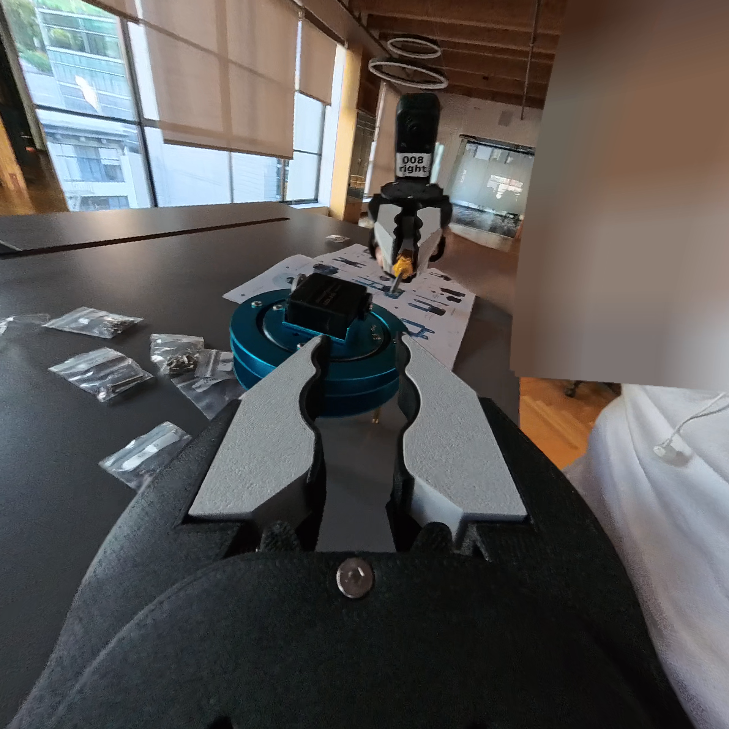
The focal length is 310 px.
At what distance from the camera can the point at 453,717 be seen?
0.038 m

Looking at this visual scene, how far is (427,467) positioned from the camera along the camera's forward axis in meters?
0.073

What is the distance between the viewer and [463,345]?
38.4cm

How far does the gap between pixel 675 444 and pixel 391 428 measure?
17.0cm

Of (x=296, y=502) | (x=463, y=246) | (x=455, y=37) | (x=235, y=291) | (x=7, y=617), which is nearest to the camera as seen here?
(x=296, y=502)

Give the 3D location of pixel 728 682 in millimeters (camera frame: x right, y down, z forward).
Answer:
(162, 141, 136)

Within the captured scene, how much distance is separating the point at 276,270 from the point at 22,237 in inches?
13.19

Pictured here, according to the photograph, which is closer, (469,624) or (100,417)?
(469,624)

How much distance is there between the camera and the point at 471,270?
17.35 inches

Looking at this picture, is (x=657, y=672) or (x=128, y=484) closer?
(x=657, y=672)

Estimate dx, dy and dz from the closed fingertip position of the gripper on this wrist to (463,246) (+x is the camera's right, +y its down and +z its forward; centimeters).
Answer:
(14.0, -15.1, 27.6)

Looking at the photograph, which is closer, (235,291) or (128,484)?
(128,484)

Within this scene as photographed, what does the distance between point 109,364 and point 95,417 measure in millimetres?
55

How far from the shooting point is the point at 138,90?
2.997m

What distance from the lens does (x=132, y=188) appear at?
3326mm

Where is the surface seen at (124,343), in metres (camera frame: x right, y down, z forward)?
(-0.212, -0.019, 0.270)

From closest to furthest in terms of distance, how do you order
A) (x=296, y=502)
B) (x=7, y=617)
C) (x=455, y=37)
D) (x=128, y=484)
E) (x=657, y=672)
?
(x=657, y=672), (x=296, y=502), (x=7, y=617), (x=128, y=484), (x=455, y=37)

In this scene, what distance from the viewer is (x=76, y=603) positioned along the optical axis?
0.051 metres

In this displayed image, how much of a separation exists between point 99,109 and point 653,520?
446.7 cm

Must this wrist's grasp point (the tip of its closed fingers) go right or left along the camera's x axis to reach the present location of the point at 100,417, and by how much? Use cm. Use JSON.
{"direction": "left", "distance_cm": 17.5}

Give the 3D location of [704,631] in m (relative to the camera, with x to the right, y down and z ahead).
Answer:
(0.161, 0.126, 0.144)

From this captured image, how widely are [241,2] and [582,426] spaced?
5453 millimetres

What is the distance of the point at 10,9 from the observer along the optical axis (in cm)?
219.5

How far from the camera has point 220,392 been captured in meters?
0.239

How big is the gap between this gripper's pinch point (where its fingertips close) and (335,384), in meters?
0.029

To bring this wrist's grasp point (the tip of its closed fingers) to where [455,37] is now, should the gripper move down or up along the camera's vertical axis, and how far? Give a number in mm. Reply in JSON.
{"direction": "up", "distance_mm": 5162}

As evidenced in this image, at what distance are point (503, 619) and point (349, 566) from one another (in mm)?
24
